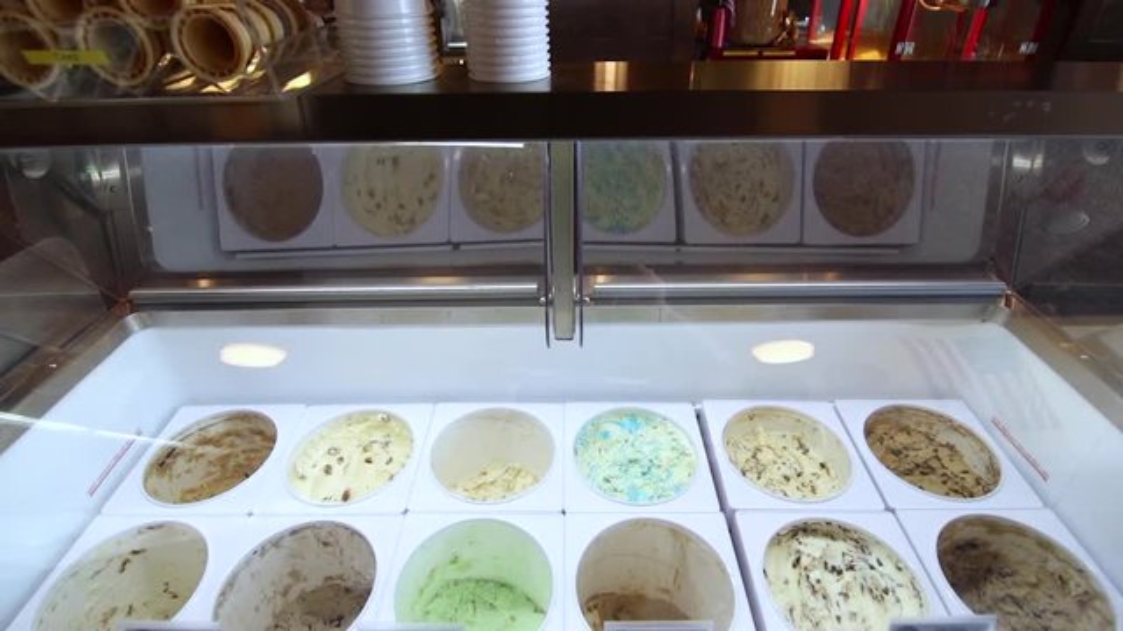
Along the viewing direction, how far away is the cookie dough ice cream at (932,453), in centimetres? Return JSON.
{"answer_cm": 137.9}
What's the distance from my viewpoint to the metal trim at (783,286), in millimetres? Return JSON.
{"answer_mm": 1378}
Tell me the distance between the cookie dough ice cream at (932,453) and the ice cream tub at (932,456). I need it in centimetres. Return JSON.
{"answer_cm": 0.7}
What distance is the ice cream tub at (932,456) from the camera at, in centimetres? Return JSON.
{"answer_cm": 137.5}
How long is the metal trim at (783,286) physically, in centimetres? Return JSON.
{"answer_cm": 67.4}
